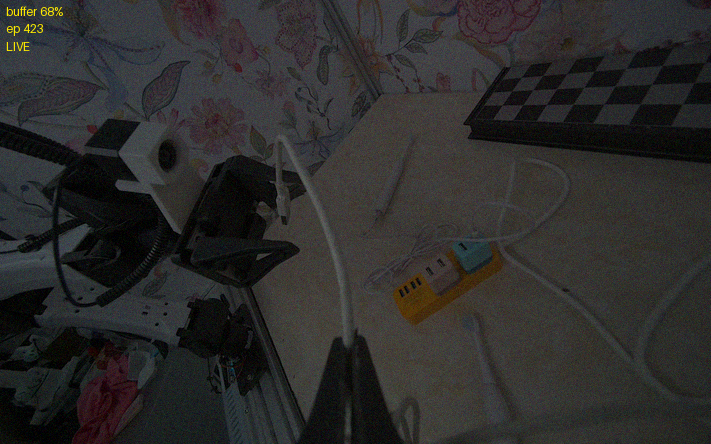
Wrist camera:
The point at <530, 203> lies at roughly 0.380m from the camera.
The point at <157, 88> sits 0.597m from the camera.
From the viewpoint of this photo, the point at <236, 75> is 0.674m away.
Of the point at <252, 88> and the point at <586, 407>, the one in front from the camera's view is the point at <586, 407>.
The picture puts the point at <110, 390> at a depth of 0.677m.
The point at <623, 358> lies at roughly 0.248m from the camera.
